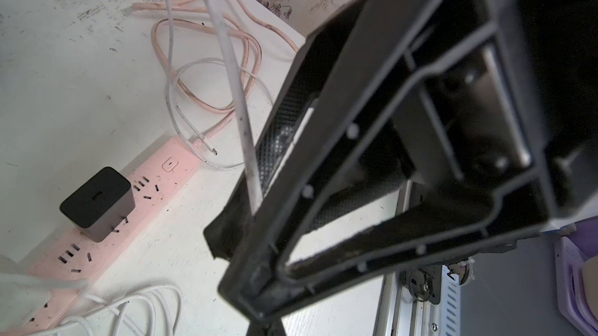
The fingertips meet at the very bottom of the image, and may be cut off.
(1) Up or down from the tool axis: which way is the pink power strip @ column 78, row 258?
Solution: It's down.
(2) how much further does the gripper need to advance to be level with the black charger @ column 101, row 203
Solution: Still 4.5 inches.
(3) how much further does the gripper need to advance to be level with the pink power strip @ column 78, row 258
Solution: Still 4.4 inches.
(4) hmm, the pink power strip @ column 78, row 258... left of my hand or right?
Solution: From what I can see, left.
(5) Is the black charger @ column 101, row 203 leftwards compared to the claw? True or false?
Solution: true
